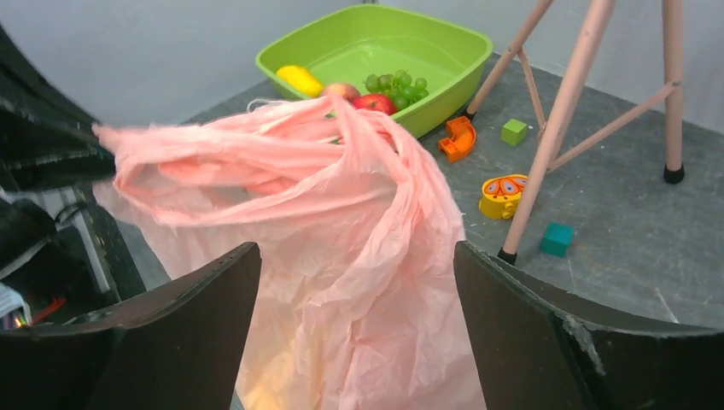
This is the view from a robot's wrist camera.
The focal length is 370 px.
In the picture, is moving to the yellow toy block @ x=502, y=196 from the centre a move away from or towards the right edge? Towards.
Would nudging the yellow toy block @ x=502, y=196 a little to the right in the camera's view make the gap between the yellow toy block @ x=502, y=196 and the gripper larger or smaller? Larger.
